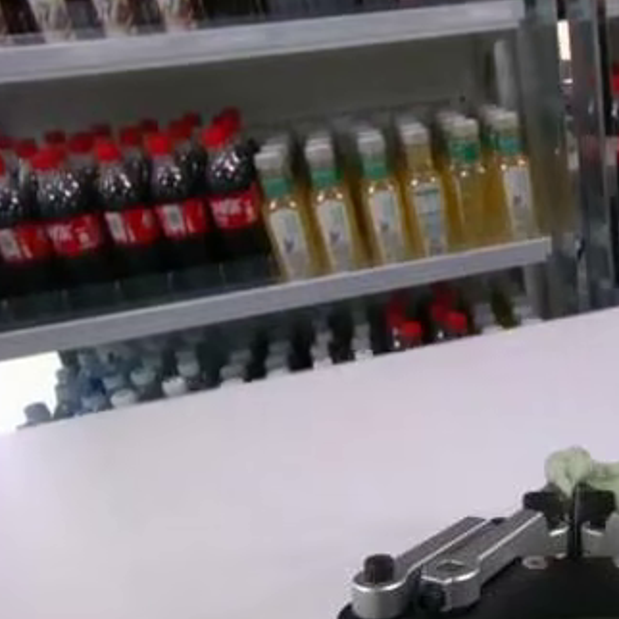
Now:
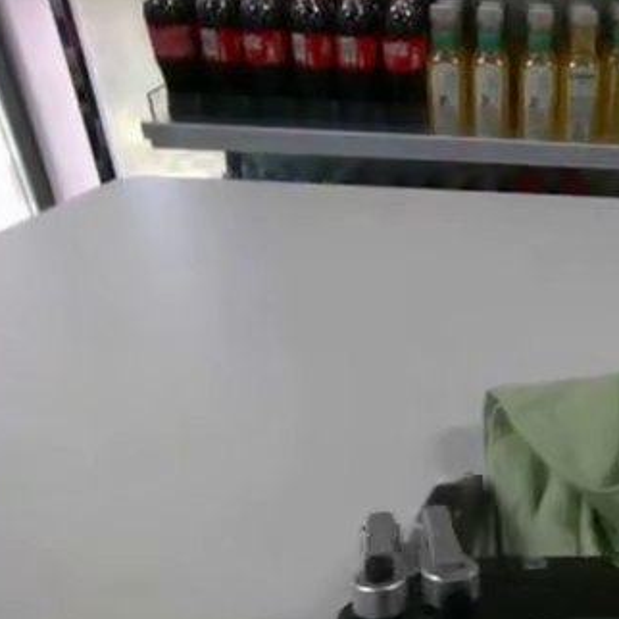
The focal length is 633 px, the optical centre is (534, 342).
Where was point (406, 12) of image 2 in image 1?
[229, 167]
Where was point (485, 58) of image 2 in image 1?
[324, 196]
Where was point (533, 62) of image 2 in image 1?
[374, 189]
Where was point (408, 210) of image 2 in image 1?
[276, 407]
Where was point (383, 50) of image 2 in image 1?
[212, 211]
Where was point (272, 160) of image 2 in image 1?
[111, 344]
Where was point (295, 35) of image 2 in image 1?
[108, 215]
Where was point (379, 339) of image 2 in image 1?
[275, 612]
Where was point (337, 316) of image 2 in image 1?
[216, 593]
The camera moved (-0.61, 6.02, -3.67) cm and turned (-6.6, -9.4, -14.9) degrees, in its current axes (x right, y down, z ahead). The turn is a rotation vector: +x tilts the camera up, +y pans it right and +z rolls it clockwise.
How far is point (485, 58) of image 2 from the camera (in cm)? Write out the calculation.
Match in image 1: (324, 196)
Lens distortion: small
Without the rotation = (324, 196) rotated by (6.6, 9.4, 14.9) degrees = (481, 87)
Parallax in y = 87 - 58 = 29 px
Pixels from centre = 87 - 342 = -255 px
Depth = (focal length * move down - pixels from centre * move ahead) / parallax = (633 * 6.02 - (-255) * (-3.67)) / 29 = (3810.66 - 935.85) / 29 = 2874.81 / 29 = 99.1 cm
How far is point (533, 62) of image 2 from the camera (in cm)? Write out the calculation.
Match in image 1: (374, 189)
Lens distortion: small
Without the rotation = (374, 189) rotated by (6.6, 9.4, 14.9) degrees = (530, 91)
Parallax in y = 91 - 62 = 29 px
Pixels from centre = 91 - 342 = -251 px
Depth = (focal length * move down - pixels from centre * move ahead) / parallax = (633 * 6.02 - (-251) * (-3.67)) / 29 = (3810.66 - 921.17) / 29 = 2889.49 / 29 = 99.6 cm
